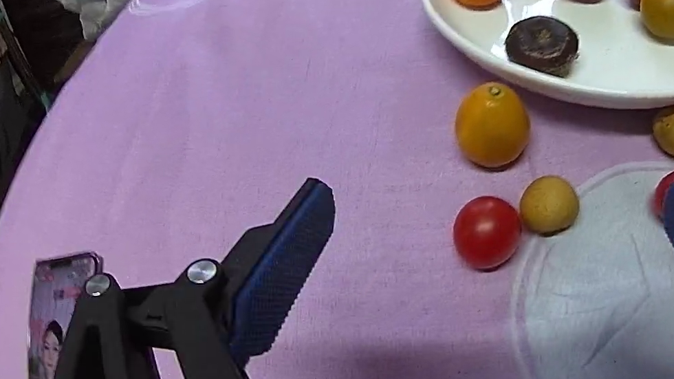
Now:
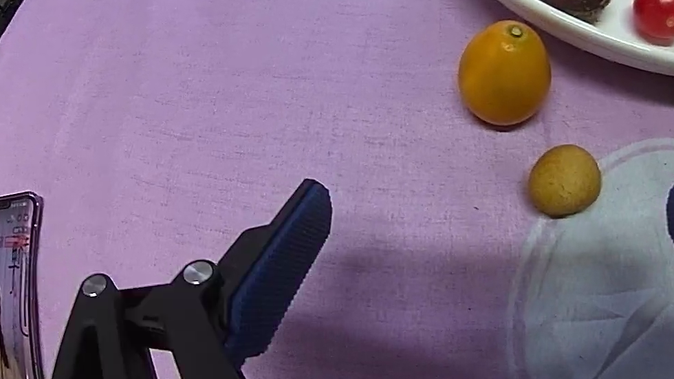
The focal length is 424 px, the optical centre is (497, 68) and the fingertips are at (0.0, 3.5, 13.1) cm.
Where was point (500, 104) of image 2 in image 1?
[489, 148]
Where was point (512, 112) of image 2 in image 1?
[500, 155]
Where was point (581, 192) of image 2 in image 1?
[562, 211]
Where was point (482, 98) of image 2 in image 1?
[475, 146]
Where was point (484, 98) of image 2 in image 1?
[476, 146]
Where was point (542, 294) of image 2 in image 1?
[539, 295]
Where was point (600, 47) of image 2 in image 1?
[570, 95]
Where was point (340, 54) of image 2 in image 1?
[357, 124]
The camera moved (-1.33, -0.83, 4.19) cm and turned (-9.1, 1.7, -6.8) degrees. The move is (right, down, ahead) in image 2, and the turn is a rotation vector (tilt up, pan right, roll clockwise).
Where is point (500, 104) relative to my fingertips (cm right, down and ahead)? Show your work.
In image 1: (489, 148)
Lens distortion: small
Corrected for the turn = (489, 148) rotated by (9.1, -1.7, 6.8) degrees = (471, 78)
Disparity in x = 471 - 500 = -29 px
Pixels from centre = 471 - 497 = -26 px
Depth = (focal length * move right - pixels from centre * move ahead) / disparity = (424 * (-1.33) - (-26) * 4.19) / (-29) = (-563.92 - (-108.94)) / (-29) = -454.98 / (-29) = 15.7 cm
Right of the camera = (x - centre x) * depth / focal length = (500 - 497) * 15.7 / 424 = 0.1 cm
Down from the camera = (y - centre y) * depth / focal length = (104 - 68) * 15.7 / 424 = 1.3 cm
Offset = (right, down, depth) - fingertips = (0.1, 1.3, 15.7) - (0.0, 3.5, 13.1) = (0.1, -2.2, 2.6) cm
Between the fingers? no
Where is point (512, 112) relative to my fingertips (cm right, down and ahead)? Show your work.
In image 1: (500, 155)
Lens distortion: small
Corrected for the turn = (500, 155) rotated by (9.1, -1.7, 6.8) degrees = (481, 86)
Disparity in x = 481 - 512 = -31 px
Pixels from centre = 481 - 497 = -16 px
Depth = (focal length * move right - pixels from centre * move ahead) / disparity = (424 * (-1.33) - (-16) * 4.19) / (-31) = (-563.92 - (-67.04)) / (-31) = -496.88 / (-31) = 16.0 cm
Right of the camera = (x - centre x) * depth / focal length = (512 - 497) * 16.0 / 424 = 0.6 cm
Down from the camera = (y - centre y) * depth / focal length = (112 - 68) * 16.0 / 424 = 1.7 cm
Offset = (right, down, depth) - fingertips = (0.6, 1.7, 16.0) - (0.0, 3.5, 13.1) = (0.6, -1.8, 2.9) cm
Between the fingers? no
